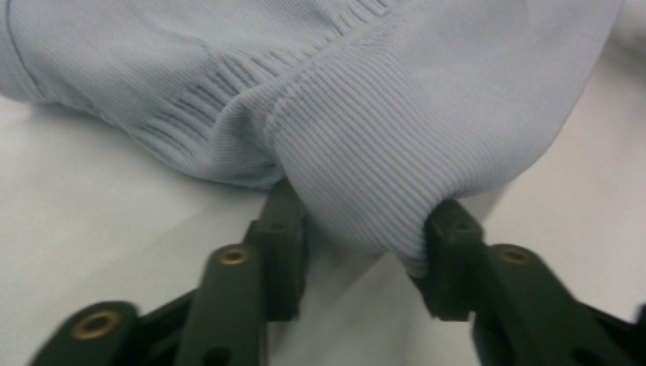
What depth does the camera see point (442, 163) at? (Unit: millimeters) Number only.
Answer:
77
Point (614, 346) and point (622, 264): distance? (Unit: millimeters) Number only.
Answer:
127
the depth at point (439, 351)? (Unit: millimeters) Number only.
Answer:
106
